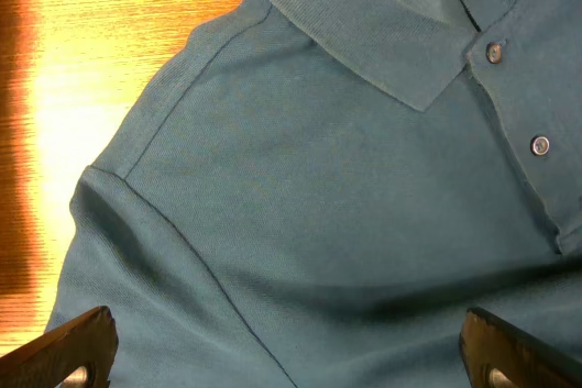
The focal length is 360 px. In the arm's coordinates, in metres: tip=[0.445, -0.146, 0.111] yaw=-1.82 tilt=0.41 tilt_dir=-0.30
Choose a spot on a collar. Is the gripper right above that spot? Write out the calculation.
Collar: at (398, 40)
Where the gripper would land: (285, 250)
Error right in the picture ≈ 0.057 m
Error up in the picture ≈ 0.113 m
Picture right, in the arm's axes = (cos(yaw), sin(yaw)) = (cos(-1.82), sin(-1.82)) = (-0.247, -0.969)
Picture up, in the arm's axes = (-sin(yaw), cos(yaw)) = (0.969, -0.247)
Move = error right × picture right + error up × picture up = 0.057 × (-0.247, -0.969) + 0.113 × (0.969, -0.247) = (0.095, -0.083) m
Target = tip + move = (0.445, -0.146) + (0.095, -0.083) = (0.540, -0.229) m
Distance to move = √(0.095² + (-0.083)²) = 0.126 m
Lined up (within 0.02 m)? 0.126 ≥ 0.02, so no
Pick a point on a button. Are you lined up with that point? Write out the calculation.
Button: at (540, 143)
Where the gripper would land: (285, 250)
Error right in the picture ≈ 0.131 m
Error up in the picture ≈ 0.059 m
Picture right, in the arm's axes = (cos(yaw), sin(yaw)) = (cos(-1.82), sin(-1.82)) = (-0.247, -0.969)
Picture up, in the arm's axes = (-sin(yaw), cos(yaw)) = (0.969, -0.247)
Move = error right × picture right + error up × picture up = 0.131 × (-0.247, -0.969) + 0.059 × (0.969, -0.247) = (0.025, -0.142) m
Target = tip + move = (0.445, -0.146) + (0.025, -0.142) = (0.470, -0.288) m
Distance to move = √(0.025² + (-0.142)²) = 0.144 m
Lined up (within 0.02 m)? 0.144 ≥ 0.02, so no
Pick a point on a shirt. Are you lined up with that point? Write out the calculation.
Shirt: at (328, 198)
Where the gripper would land: (285, 250)
Error right in the picture ≈ 0.023 m
Error up in the picture ≈ 0.030 m
Picture right, in the arm's axes = (cos(yaw), sin(yaw)) = (cos(-1.82), sin(-1.82)) = (-0.247, -0.969)
Picture up, in the arm's axes = (-sin(yaw), cos(yaw)) = (0.969, -0.247)
Move = error right × picture right + error up × picture up = 0.023 × (-0.247, -0.969) + 0.030 × (0.969, -0.247) = (0.023, -0.030) m
Target = tip + move = (0.445, -0.146) + (0.023, -0.030) = (0.468, -0.176) m
Distance to move = √(0.023² + (-0.030)²) = 0.038 m
Lined up (within 0.02 m)? 0.038 ≥ 0.02, so no
